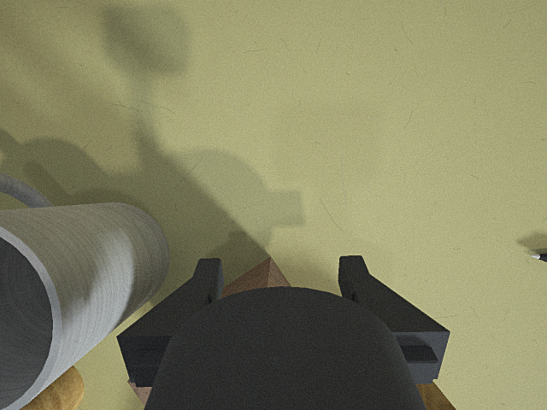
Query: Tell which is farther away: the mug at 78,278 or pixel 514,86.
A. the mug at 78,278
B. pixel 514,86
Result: B
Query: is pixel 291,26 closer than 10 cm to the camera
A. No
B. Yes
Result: A
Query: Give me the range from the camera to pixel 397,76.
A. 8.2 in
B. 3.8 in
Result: A
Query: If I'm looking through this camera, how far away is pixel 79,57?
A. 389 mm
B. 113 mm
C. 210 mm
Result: C
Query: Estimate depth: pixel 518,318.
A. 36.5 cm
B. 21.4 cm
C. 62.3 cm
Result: B
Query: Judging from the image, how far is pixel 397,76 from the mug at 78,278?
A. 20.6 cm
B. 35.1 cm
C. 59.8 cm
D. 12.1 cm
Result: A
